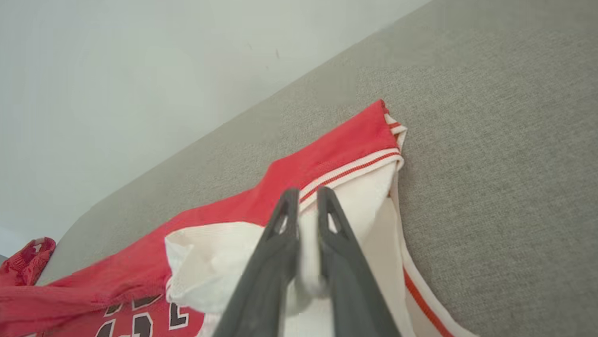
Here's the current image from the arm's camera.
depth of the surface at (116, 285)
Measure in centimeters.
about 26.1cm
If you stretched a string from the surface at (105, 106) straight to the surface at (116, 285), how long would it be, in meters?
about 0.517m
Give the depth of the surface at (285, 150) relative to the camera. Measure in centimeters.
about 27.0cm
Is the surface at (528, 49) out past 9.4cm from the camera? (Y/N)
Y
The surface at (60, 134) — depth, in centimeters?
about 71.1cm
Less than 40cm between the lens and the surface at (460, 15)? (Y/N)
Y
